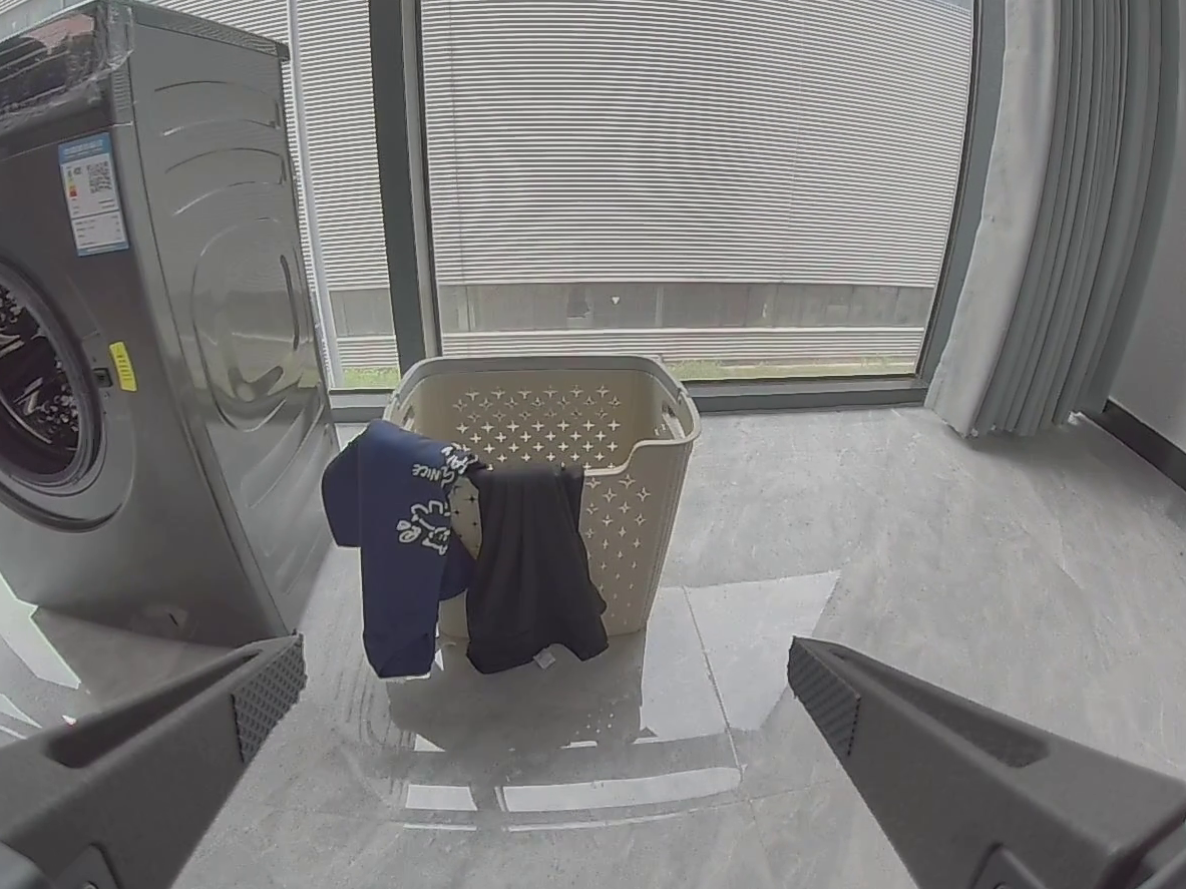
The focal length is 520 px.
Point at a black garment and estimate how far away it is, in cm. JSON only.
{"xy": [534, 593], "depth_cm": 59.1}
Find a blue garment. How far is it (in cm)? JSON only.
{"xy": [387, 487], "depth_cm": 55.2}
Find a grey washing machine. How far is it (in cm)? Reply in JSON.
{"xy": [73, 214], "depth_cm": 38.7}
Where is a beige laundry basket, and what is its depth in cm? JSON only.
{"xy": [622, 417], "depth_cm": 81.8}
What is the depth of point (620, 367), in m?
0.788
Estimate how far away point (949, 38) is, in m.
0.978
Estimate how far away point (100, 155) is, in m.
0.367
